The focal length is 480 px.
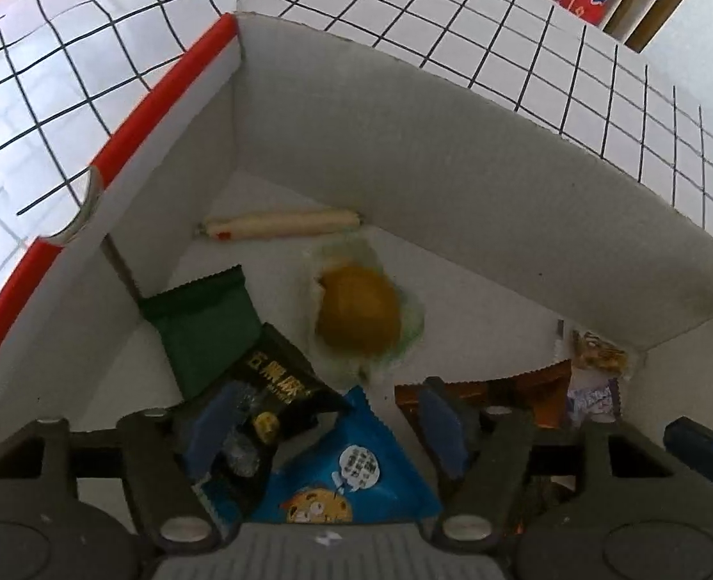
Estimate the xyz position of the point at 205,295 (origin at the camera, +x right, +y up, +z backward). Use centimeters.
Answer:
(-7.1, -0.3, -21.9)

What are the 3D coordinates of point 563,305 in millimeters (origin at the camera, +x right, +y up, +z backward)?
(117, -9, -253)

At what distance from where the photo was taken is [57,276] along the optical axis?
0.424ft

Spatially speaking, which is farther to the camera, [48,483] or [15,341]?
[15,341]

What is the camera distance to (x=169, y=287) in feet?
0.75

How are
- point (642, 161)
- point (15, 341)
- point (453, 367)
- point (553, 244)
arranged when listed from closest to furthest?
point (15, 341), point (553, 244), point (453, 367), point (642, 161)

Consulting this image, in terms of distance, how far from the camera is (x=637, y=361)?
255 millimetres

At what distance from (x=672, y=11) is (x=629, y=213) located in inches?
35.22

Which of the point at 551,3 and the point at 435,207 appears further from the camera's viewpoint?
the point at 551,3

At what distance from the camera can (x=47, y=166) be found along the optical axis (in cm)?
23.7

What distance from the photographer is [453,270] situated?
0.26 metres

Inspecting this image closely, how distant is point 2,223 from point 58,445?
0.22 meters

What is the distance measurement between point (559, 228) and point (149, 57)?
27.4 cm

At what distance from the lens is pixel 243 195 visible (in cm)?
25.3

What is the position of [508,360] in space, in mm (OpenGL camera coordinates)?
(82, -38, -247)

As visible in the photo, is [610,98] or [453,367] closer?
[453,367]

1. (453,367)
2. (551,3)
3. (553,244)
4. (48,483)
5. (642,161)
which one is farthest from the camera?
(551,3)

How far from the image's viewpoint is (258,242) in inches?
9.69

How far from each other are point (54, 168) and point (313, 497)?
234 millimetres

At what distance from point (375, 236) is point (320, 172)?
0.05 metres

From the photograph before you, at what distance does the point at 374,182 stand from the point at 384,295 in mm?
56

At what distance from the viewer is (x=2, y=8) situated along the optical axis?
0.28 m

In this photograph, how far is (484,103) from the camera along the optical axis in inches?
6.76
